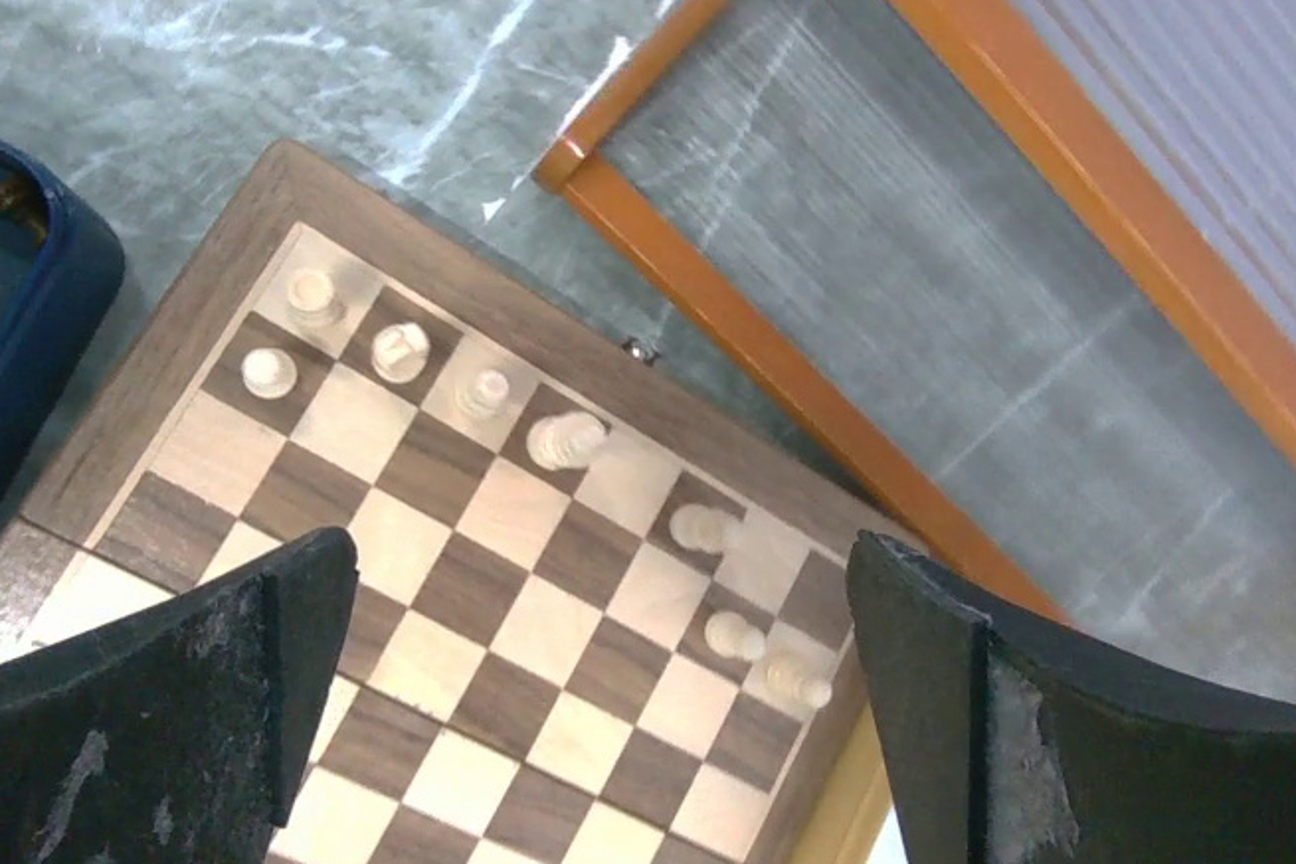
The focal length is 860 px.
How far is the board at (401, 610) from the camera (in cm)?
30.0
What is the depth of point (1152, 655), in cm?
41.3
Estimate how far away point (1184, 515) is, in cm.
42.0
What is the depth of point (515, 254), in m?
0.33
